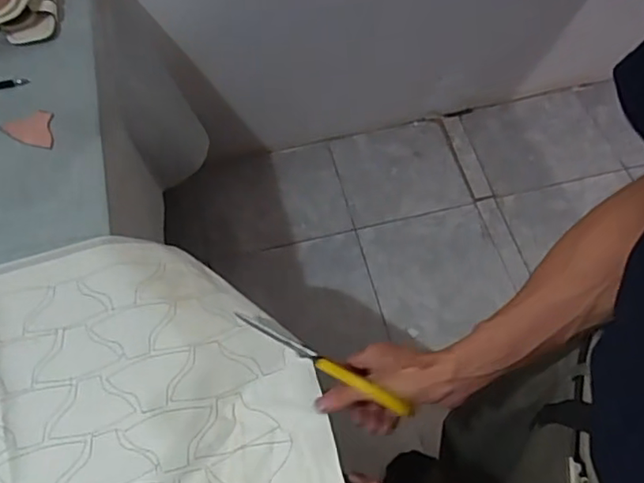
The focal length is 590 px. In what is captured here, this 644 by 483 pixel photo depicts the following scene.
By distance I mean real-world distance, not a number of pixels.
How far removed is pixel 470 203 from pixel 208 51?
0.84 meters

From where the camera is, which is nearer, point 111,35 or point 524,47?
point 111,35

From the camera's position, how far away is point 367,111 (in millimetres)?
1697

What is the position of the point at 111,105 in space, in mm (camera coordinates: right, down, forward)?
(-387, -251, 1062)

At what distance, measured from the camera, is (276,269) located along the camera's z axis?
1.54 m

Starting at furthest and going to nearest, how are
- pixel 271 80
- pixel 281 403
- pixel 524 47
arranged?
pixel 524 47, pixel 271 80, pixel 281 403

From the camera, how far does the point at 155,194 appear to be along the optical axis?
1.29 metres

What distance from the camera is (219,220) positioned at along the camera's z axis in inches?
64.58

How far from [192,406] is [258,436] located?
81 mm

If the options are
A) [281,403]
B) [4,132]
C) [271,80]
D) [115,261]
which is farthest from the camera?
[271,80]

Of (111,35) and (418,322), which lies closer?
(111,35)

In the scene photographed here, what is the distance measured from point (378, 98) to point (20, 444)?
130.4cm

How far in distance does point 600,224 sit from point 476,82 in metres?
1.39

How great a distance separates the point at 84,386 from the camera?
2.155 feet

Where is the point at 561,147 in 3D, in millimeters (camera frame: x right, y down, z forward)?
(723, -286, 1754)

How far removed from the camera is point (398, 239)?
1609mm

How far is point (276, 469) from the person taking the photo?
607 mm

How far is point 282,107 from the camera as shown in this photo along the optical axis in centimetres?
158.1

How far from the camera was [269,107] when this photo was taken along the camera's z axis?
5.141 feet

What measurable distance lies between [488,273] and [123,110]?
3.266 ft

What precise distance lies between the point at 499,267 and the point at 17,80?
120.3 cm

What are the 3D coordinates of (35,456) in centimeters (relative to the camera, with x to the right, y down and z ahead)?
(-29.8, 22.2, 62.4)

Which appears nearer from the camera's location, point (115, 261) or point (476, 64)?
point (115, 261)
